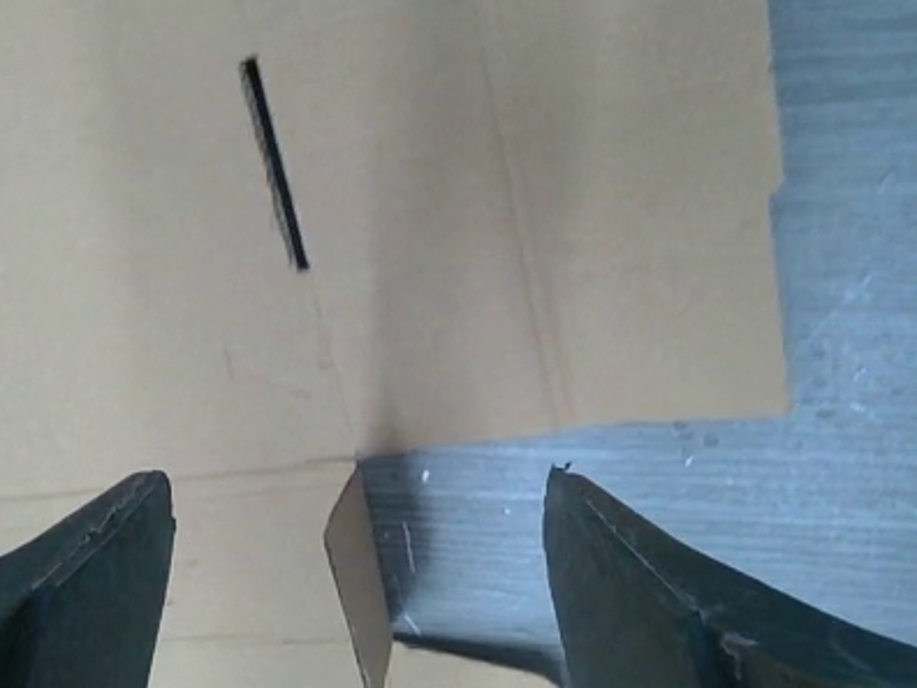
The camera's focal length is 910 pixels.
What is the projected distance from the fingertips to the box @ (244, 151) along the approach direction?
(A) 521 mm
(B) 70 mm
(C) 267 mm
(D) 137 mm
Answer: D
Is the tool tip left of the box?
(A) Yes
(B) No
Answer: B
